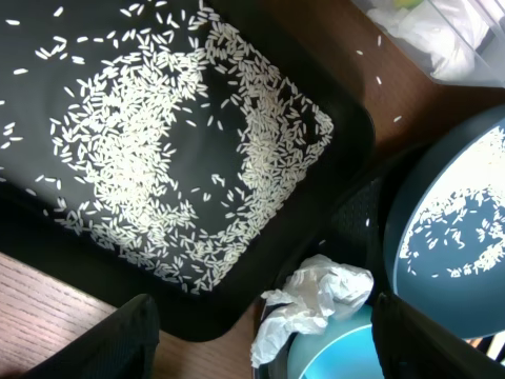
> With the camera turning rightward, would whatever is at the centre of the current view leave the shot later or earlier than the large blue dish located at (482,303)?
earlier
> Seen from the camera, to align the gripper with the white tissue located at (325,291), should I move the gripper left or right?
right
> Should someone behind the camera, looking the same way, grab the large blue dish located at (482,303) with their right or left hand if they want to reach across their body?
left
